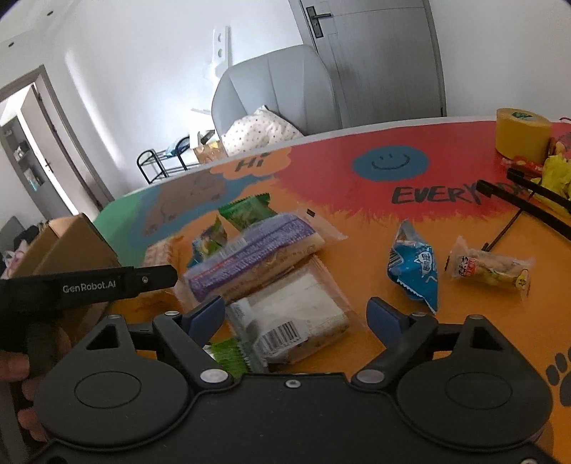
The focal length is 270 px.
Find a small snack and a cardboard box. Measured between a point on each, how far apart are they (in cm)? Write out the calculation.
Small snack: at (242, 213), depth ≈ 24.9 cm
Cardboard box: at (70, 243), depth ≈ 20.8 cm
Difference in the image plane ≈ 19.0 cm
Depth difference = 24.9 − 20.8 = 4.1 cm
Straight-line distance = √(difference in the image plane² + depth difference²) = √(19.0² + 4.1²) = 19.4 cm
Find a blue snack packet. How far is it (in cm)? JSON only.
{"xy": [411, 268], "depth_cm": 14.8}
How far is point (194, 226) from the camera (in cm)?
32.2
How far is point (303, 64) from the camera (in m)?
0.786
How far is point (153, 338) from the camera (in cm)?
7.8
